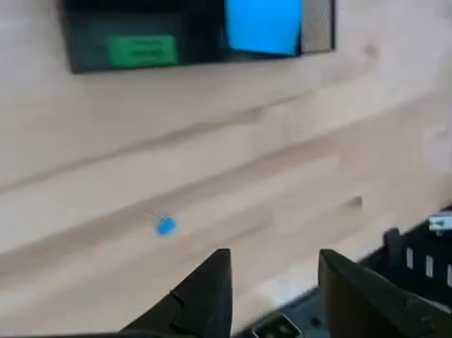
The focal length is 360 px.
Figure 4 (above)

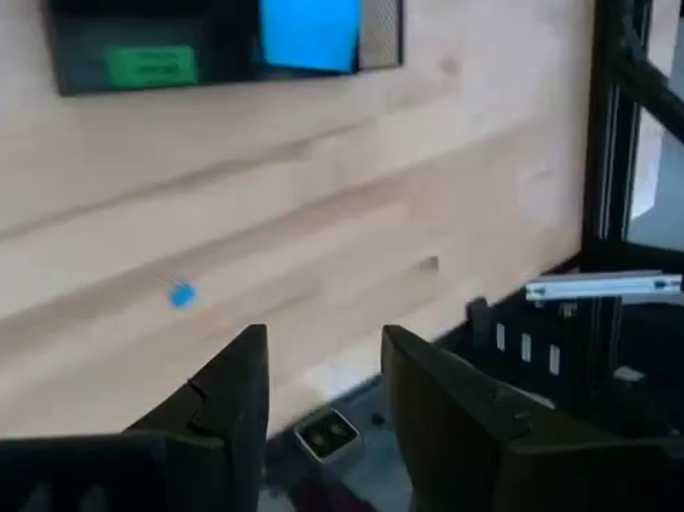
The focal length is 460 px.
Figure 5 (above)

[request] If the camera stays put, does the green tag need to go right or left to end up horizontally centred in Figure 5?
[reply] Right.
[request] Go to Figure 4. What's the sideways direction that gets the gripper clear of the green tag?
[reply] Right.
